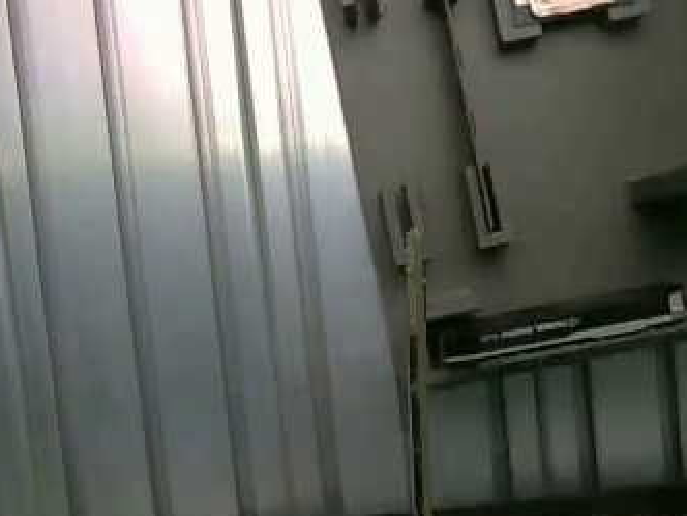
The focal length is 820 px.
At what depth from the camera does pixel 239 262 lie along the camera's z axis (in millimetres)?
373

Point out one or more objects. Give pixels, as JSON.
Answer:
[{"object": "ram", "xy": [419, 405]}]

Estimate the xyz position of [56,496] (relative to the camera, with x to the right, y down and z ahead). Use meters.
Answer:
(-0.132, 0.110, 0.373)

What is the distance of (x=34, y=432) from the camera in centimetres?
37.5

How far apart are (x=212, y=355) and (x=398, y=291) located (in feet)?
0.29

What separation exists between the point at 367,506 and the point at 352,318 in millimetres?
86

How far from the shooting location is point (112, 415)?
1.226 feet

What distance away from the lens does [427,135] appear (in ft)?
1.19

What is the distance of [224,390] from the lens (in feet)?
1.22

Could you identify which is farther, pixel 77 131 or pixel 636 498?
pixel 77 131

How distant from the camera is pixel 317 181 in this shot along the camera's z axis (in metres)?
0.37

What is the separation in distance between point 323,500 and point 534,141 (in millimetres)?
187

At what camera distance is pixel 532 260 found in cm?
35.8

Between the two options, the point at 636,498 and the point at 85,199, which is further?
the point at 85,199

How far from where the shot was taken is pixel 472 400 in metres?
0.37

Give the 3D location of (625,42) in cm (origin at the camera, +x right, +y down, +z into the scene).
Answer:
(12.5, -9.5, 36.0)

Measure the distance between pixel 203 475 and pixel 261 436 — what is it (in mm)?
32
